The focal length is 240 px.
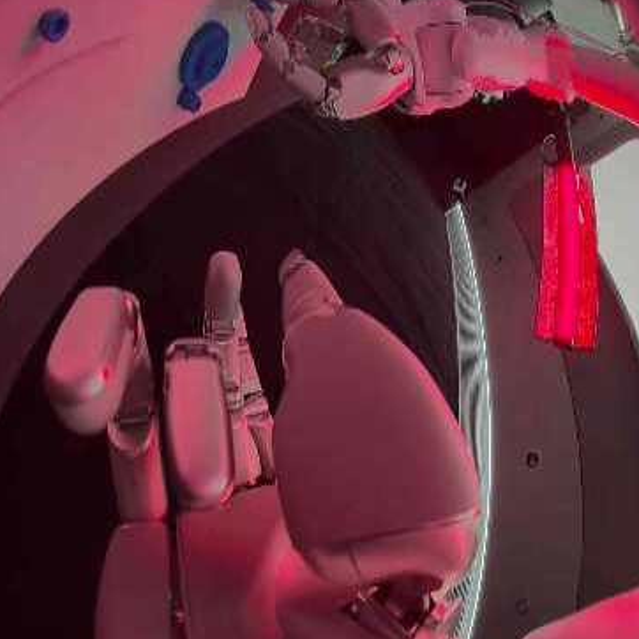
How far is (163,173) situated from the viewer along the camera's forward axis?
25.4cm

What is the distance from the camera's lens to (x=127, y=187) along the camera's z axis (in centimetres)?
19.7

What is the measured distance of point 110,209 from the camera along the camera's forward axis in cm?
18.1

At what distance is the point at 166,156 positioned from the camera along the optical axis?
242 mm

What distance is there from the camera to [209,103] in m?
0.232

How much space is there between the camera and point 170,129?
0.642ft

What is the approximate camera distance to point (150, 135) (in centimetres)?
17.2

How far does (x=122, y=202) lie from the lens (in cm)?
19.9
